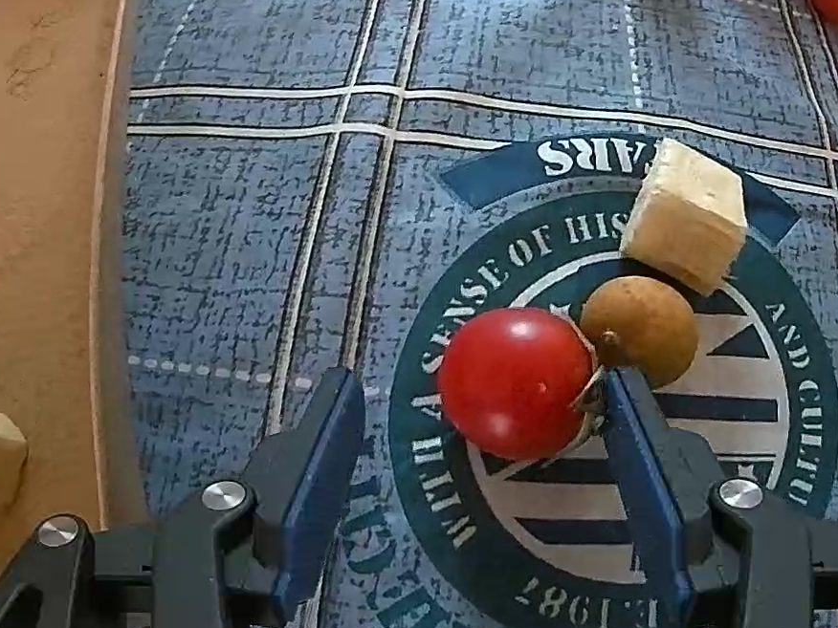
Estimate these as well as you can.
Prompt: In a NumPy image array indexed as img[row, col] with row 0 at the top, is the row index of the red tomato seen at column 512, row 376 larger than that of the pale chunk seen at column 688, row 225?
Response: yes

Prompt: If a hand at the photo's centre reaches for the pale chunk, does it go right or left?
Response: right

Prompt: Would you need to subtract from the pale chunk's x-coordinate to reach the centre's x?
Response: yes

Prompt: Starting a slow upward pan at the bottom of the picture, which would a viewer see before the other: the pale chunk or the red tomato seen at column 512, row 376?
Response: the red tomato

